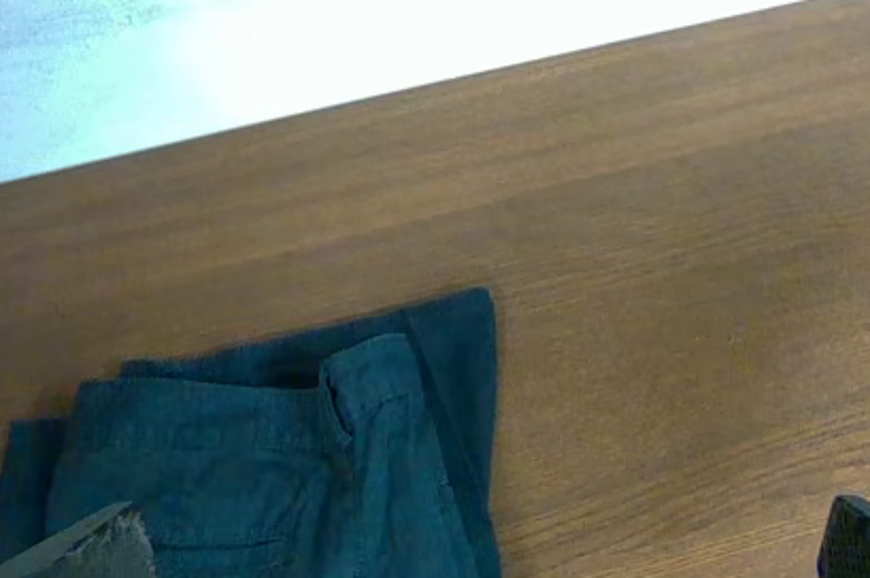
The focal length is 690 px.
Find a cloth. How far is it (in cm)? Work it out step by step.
Location: (292, 449)
Edge pixels: (1, 492), (488, 480)
Size in pixels = √((488 - 1)² + (492 - 480)²) = 487 px
True size ≈ 30.8 cm
Distance = focal length × true size / size in pixels = 690 × 30.8 / 487 = 43.6 cm
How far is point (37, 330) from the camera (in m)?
0.505
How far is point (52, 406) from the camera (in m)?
0.471
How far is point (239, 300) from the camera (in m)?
0.509
